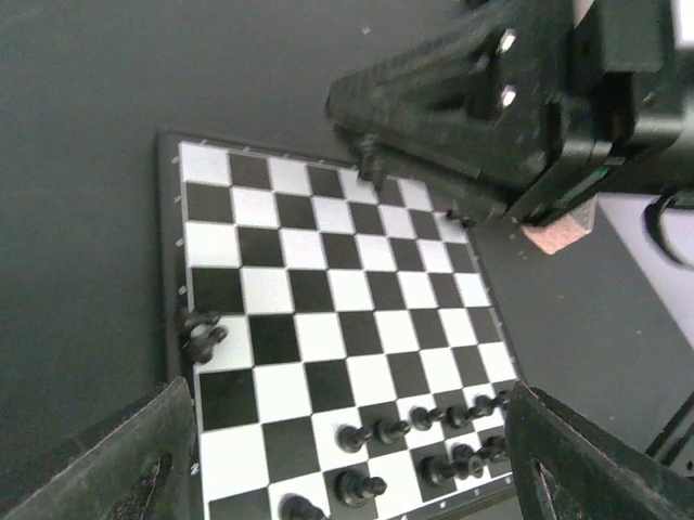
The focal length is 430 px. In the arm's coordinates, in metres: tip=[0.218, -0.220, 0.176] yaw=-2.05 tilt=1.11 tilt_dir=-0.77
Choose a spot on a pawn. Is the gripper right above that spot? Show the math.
Pawn: pixel (423, 419)
Where the gripper would land: (198, 476)
Error right in the picture ≈ 0.136 m
Error up in the picture ≈ 0.042 m
Picture right, in the arm's axes = (cos(yaw), sin(yaw)) = (cos(-2.05), sin(-2.05)) = (-0.461, -0.887)
Picture up, in the arm's axes = (-sin(yaw), cos(yaw)) = (0.887, -0.461)
Move = error right × picture right + error up × picture up = 0.136 × (-0.461, -0.887) + 0.042 × (0.887, -0.461) = (-0.025, -0.140) m
Goal = tip + move = (0.218, -0.220) + (-0.025, -0.140) = (0.193, -0.360) m
Distance to move = √((-0.025)² + (-0.140)²) = 0.142 m
Lined up (within 0.02 m)? 0.142 ≥ 0.02, so no
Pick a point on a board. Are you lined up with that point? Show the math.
Board: pixel (348, 291)
Where the gripper would land: (198, 476)
Error right in the picture ≈ 0.079 m
Error up in the picture ≈ 0.125 m
Picture right, in the arm's axes = (cos(yaw), sin(yaw)) = (cos(-2.05), sin(-2.05)) = (-0.461, -0.887)
Picture up, in the arm's axes = (-sin(yaw), cos(yaw)) = (0.887, -0.461)
Move = error right × picture right + error up × picture up = 0.079 × (-0.461, -0.887) + 0.125 × (0.887, -0.461) = (0.074, -0.128) m
Goal = tip + move = (0.218, -0.220) + (0.074, -0.128) = (0.292, -0.348) m
Distance to move = √(0.074² + (-0.128)²) = 0.148 m
Lined up (within 0.02 m)? 0.148 ≥ 0.02, so no
